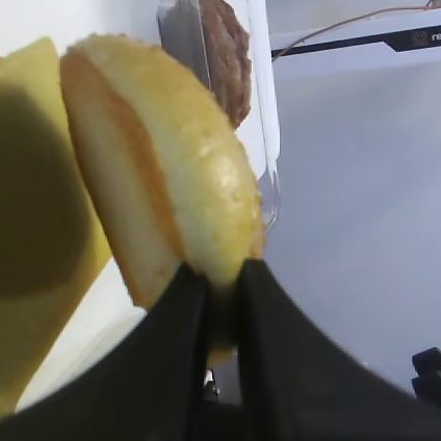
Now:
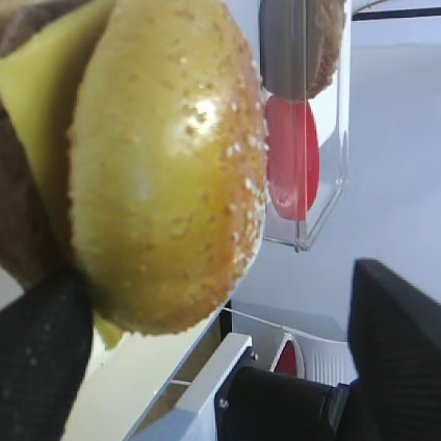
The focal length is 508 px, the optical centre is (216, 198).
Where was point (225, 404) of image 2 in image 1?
out of view
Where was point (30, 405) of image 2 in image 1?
on the gripper
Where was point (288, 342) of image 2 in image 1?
hidden
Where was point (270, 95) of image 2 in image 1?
hidden
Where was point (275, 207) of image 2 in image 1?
hidden
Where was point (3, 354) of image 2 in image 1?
on the gripper
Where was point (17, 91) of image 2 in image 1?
out of view
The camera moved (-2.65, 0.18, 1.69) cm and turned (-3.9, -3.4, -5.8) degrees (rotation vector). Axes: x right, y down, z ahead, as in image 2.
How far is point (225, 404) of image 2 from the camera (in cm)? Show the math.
Same point in image 1: out of view, so can't triangulate
Estimated depth ~ 44.2 cm
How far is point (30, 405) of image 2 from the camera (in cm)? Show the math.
Same point in image 1: it moves with the camera, so can't triangulate
Estimated depth ~ 8.7 cm
